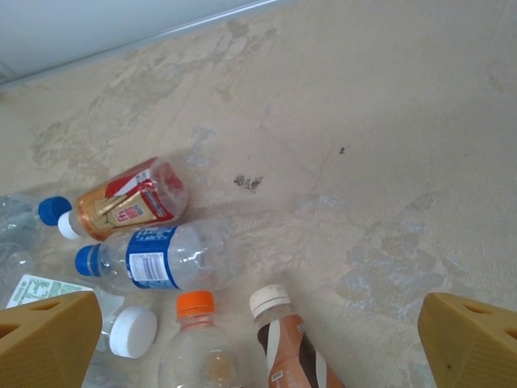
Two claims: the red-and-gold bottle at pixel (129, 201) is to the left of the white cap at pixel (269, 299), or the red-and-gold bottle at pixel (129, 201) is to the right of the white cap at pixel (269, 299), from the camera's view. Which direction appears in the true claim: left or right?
left
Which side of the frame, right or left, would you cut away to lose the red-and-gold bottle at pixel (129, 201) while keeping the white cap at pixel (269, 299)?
left
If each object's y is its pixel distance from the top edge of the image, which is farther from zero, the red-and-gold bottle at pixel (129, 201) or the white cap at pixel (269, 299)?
the white cap
